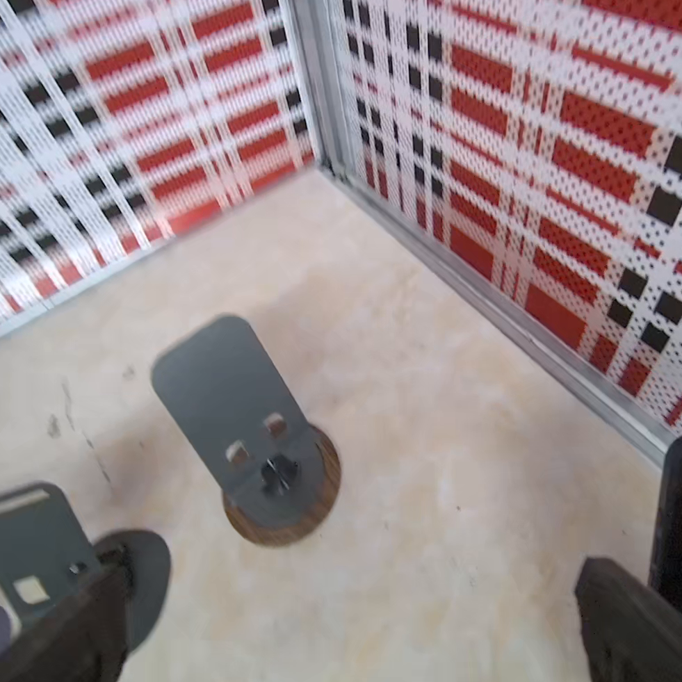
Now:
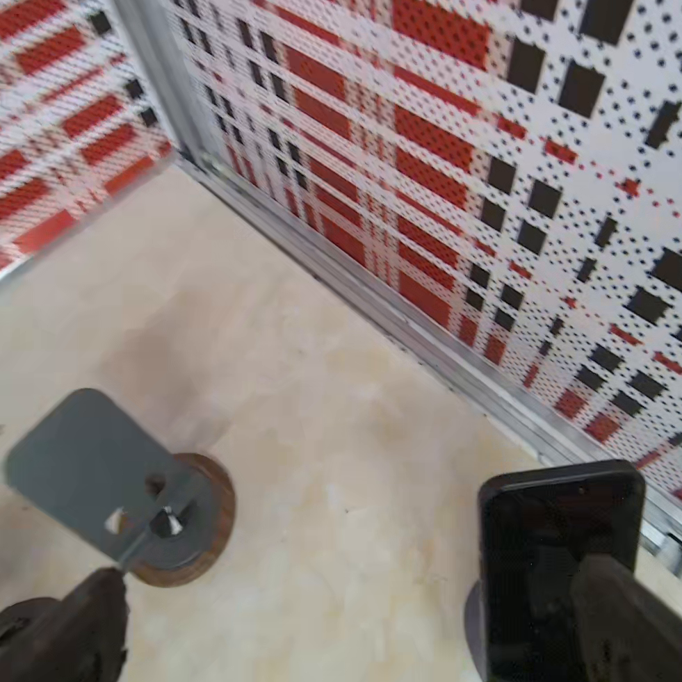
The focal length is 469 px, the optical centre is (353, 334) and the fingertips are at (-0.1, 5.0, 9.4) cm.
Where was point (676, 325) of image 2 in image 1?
out of view
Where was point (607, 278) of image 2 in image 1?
out of view
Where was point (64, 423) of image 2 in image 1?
[208, 342]
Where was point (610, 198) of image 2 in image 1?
out of view
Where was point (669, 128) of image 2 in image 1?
out of view
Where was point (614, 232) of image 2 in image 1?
out of view
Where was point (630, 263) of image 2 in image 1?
out of view
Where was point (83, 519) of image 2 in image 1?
[206, 443]
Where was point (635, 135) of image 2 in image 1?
out of view
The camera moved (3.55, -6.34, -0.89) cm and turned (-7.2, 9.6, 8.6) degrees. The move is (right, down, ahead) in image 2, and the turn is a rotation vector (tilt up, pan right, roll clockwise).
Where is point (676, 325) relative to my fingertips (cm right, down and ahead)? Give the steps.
In image 1: out of view, so can't triangulate
Estimated depth ≈ 27.6 cm
Right of the camera = (x - centre x) × depth / focal length = (676 - 353) × 27.6 / 469 = 19.0 cm
Down from the camera = (y - centre y) × depth / focal length = (325 - 334) × 27.6 / 469 = -0.5 cm
Offset = (right, down, depth) - fingertips = (19.0, -0.5, 27.6) - (-0.1, 5.0, 9.4) = (19.1, -5.5, 18.2) cm
Between the fingers? no
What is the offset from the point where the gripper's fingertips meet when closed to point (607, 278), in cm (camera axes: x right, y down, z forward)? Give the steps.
In image 1: out of view, so can't triangulate
Estimated depth ≈ 28.9 cm
Right of the camera ≈ 15.7 cm
Down from the camera ≈ -3.3 cm
Offset = (right, down, depth) - fingertips = (15.7, -3.3, 28.9) - (-0.1, 5.0, 9.4) = (15.8, -8.3, 19.5) cm
Between the fingers? no
